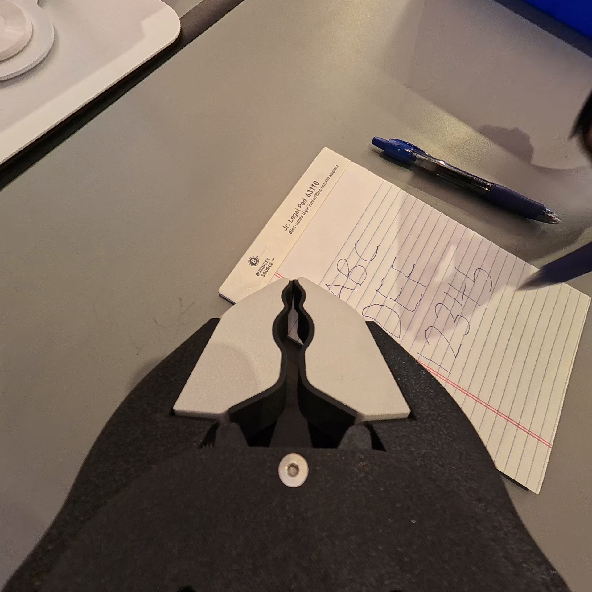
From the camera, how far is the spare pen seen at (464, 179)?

Approx. 17.4 cm

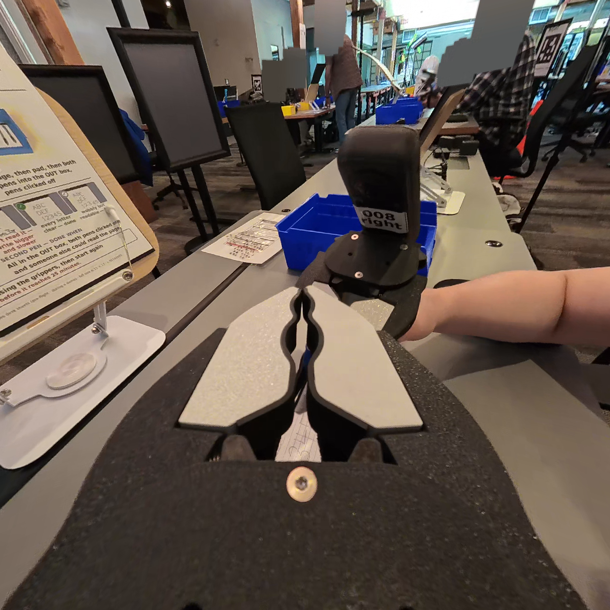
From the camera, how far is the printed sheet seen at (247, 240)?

Approx. 69.0 cm

